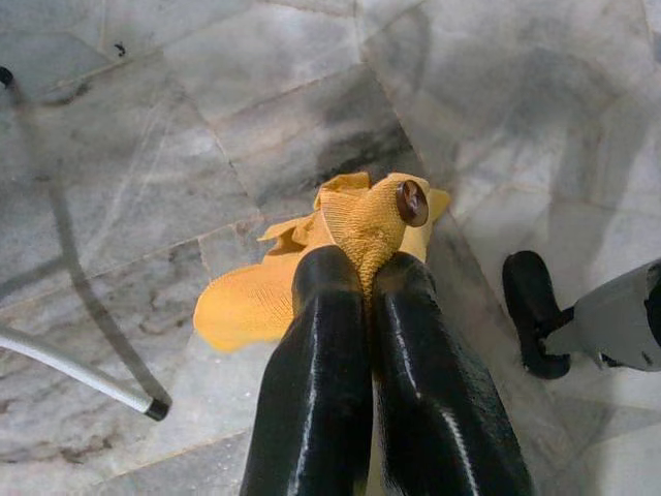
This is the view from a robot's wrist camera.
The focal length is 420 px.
**Estimate how far pixel (x=3, y=140) lies from pixel (x=469, y=326) in the physical scene.
A. 1535 mm
B. 807 mm
C. 2919 mm**
B.

**I'd like to know the distance between pixel (x=559, y=334) and pixel (x=544, y=75).
A. 185 mm
B. 404 mm**
B.

**Work out how far pixel (x=3, y=140) is from the camera's viewpoint.
A. 192 mm
B. 360 mm
C. 1260 mm
D. 673 mm**
D.

**State how much farther from the camera pixel (x=544, y=75) is than pixel (x=559, y=334).
A. 28 mm
B. 14 mm
C. 53 mm
D. 102 mm**
D.

**Depth of pixel (x=610, y=244) from the viewer?
A. 661 mm
B. 974 mm
C. 448 mm**
A.

